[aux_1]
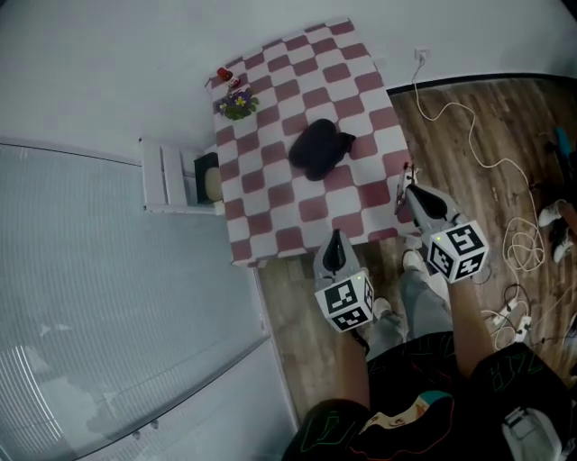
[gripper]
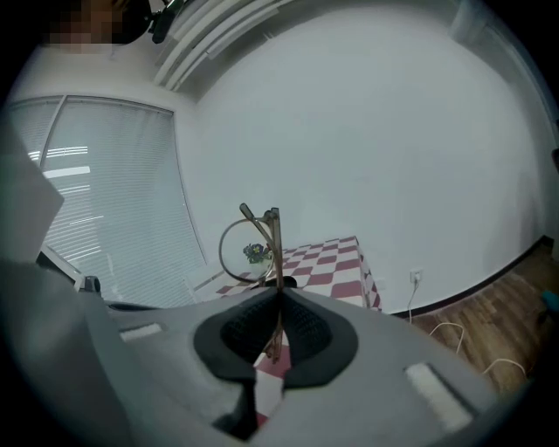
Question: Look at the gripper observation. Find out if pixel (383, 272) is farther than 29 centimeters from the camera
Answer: yes

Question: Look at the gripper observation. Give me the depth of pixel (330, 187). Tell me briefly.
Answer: Somewhere near 70.1 centimeters.

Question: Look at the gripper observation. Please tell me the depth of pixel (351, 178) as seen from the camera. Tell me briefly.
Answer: Around 64.2 centimeters.

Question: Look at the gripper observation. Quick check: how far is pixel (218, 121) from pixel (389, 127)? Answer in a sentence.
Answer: The distance is about 124.8 centimeters.

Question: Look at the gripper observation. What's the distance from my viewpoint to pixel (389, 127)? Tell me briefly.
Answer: 48.8 centimeters, roughly.

